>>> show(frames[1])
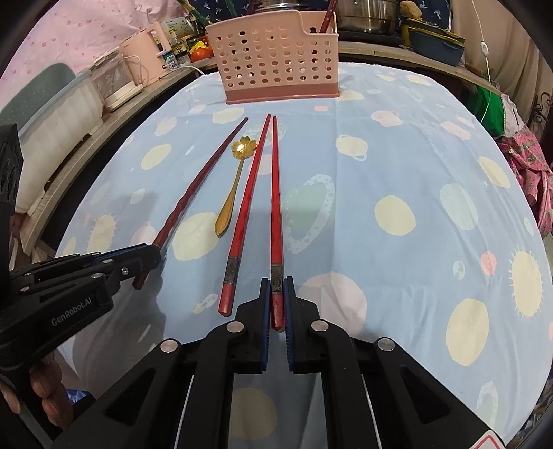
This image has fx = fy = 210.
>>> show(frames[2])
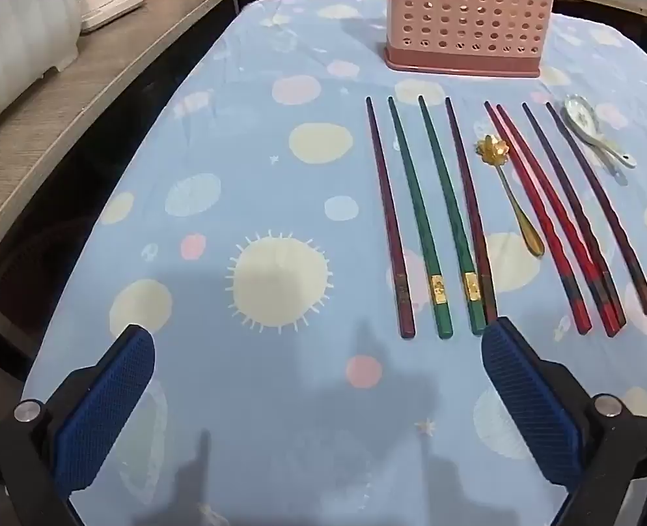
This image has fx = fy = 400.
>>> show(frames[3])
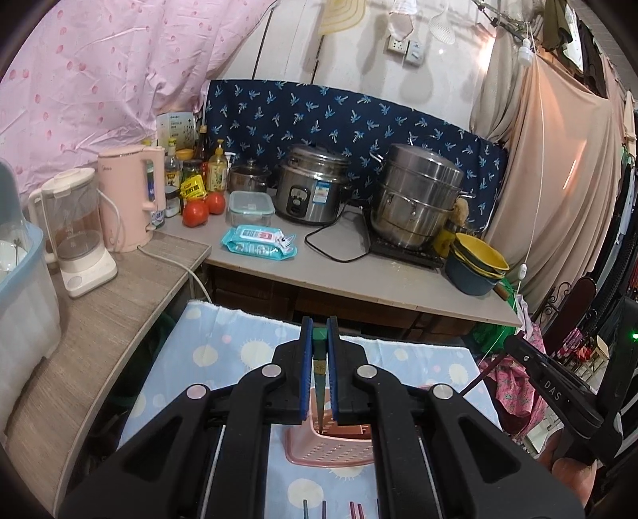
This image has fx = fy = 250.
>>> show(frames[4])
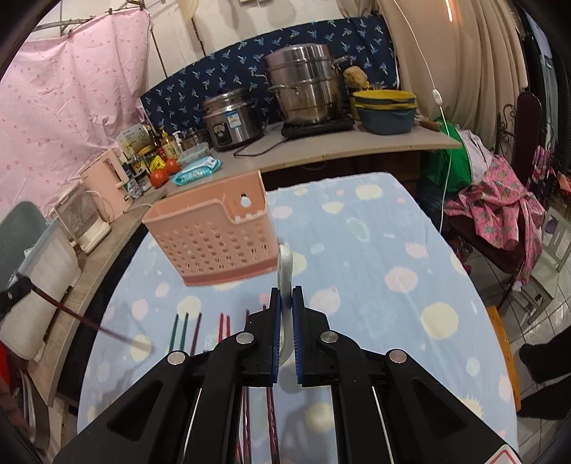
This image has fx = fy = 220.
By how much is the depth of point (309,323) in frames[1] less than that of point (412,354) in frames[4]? 12.1cm
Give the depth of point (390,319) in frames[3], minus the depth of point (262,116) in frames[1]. 54.8cm
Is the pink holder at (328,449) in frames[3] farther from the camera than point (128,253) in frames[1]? yes
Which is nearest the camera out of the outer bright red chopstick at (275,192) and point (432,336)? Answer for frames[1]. point (432,336)
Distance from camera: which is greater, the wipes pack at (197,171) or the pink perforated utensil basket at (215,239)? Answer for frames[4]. the wipes pack
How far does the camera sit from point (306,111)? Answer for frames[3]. 89.8cm
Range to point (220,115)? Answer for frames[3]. 92.6cm
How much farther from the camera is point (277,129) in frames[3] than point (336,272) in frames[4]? 64.1cm
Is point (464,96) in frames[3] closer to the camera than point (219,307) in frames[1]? no
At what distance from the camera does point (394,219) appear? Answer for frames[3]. 75.7cm
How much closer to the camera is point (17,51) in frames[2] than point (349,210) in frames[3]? 82.0cm
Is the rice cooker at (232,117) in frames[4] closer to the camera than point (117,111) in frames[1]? no
